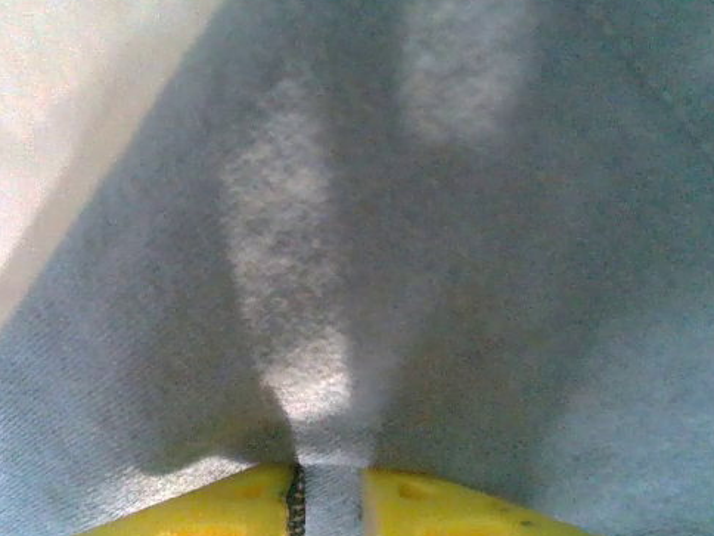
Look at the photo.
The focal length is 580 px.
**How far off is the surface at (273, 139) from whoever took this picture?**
6.1 centimeters.

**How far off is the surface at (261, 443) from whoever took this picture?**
8.1 centimeters.

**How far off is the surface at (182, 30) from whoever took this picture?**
5.8 centimeters.

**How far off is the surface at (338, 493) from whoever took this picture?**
8.4 centimeters.

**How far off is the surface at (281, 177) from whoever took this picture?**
6.3 centimeters.

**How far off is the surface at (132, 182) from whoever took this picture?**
6.7 centimeters.

